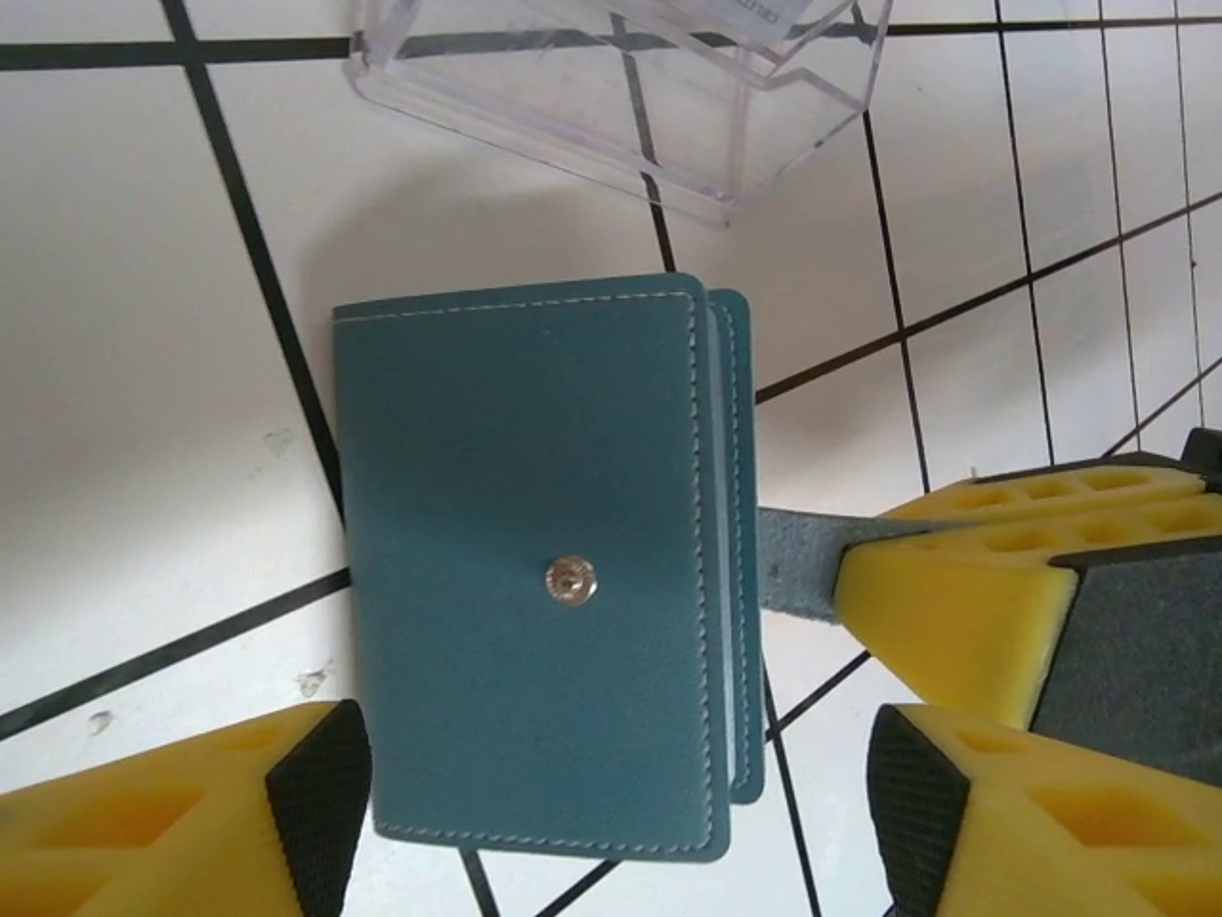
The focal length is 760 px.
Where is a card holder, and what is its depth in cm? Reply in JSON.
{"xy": [533, 650], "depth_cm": 14.0}
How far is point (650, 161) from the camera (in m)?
0.195
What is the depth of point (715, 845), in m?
0.137
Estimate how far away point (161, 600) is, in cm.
13.4
